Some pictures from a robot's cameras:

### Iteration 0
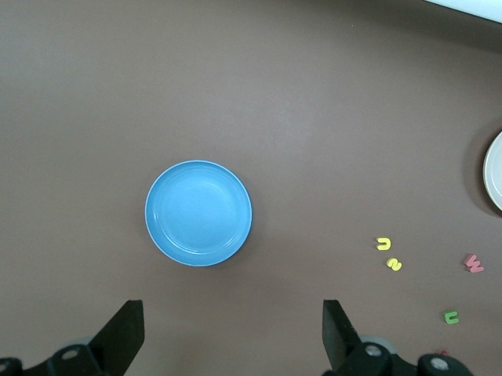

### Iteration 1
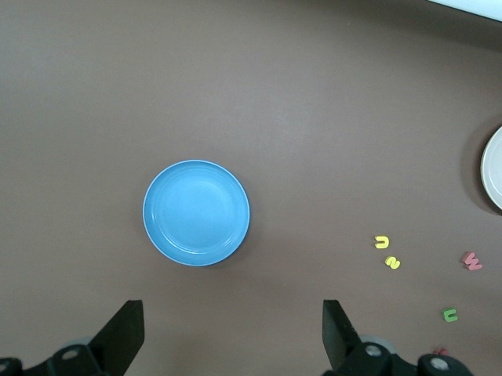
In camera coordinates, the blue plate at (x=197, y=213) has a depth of 58 centimeters.
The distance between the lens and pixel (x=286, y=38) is 55 centimeters.
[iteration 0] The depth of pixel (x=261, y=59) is 56 centimeters.
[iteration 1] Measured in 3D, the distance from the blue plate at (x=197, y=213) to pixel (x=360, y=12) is 48 centimeters.
